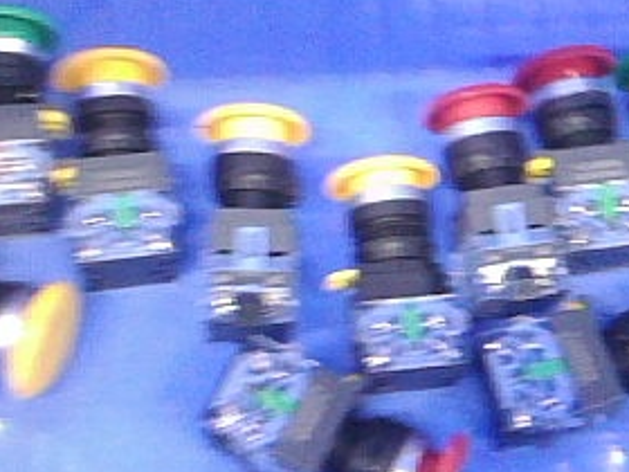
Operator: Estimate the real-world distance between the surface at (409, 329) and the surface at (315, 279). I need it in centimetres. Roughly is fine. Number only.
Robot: 4
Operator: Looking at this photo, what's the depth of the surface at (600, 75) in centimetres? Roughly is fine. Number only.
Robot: 40
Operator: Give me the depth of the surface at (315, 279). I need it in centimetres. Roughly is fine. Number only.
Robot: 38
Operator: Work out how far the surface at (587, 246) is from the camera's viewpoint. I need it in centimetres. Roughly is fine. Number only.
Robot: 37
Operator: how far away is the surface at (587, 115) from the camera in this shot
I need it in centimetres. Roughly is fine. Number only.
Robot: 39
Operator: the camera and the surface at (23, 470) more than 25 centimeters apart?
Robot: yes
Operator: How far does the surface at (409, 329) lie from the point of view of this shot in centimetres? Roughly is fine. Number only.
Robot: 35
